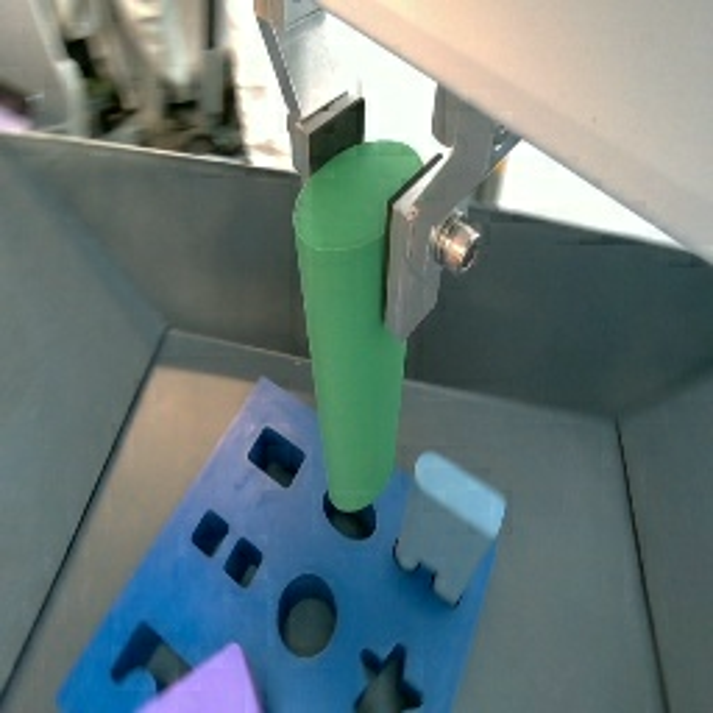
Q: Seen from the camera, which is farther off, the spot at x=430, y=633 or the spot at x=360, y=263?
A: The spot at x=430, y=633.
Q: How far is the spot at x=235, y=433 from where the picture was taken? No need to be exact.
A: 38 cm.
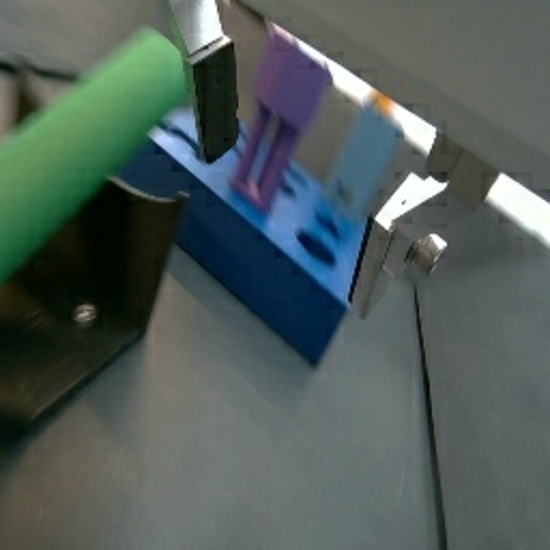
Q: Seen from the camera, which is farther off, the spot at x=33, y=304 or the spot at x=80, y=20?
A: The spot at x=80, y=20.
Q: How far is the spot at x=16, y=314 from where the picture was taken? No need to be exact.
A: 17 cm.
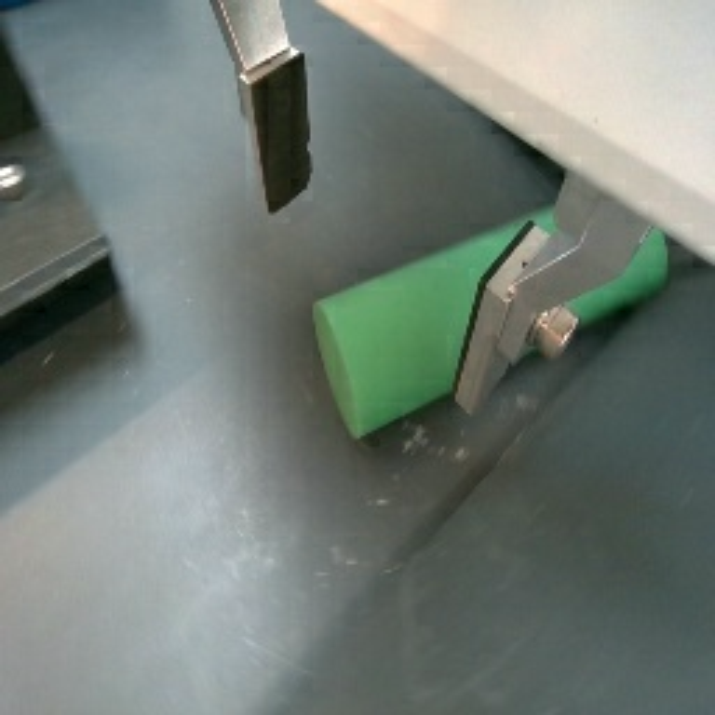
Q: Seen from the camera, which is farther off, the spot at x=37, y=610 or the spot at x=459, y=157?
A: The spot at x=459, y=157.
Q: How far is the spot at x=420, y=532 from where the picture was taken? No need to be exact.
A: 16 cm.
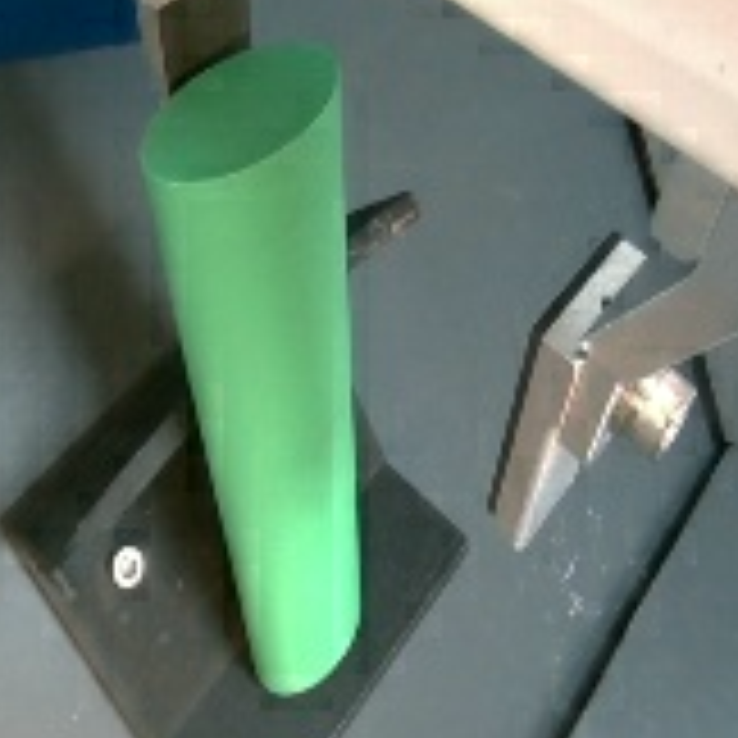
Q: Seen from the camera, which is farther off, the spot at x=252, y=453 or the spot at x=466, y=43?
A: The spot at x=466, y=43.
Q: How far is the spot at x=29, y=179 from where the picture was taken? No need to be exact.
A: 21 cm.
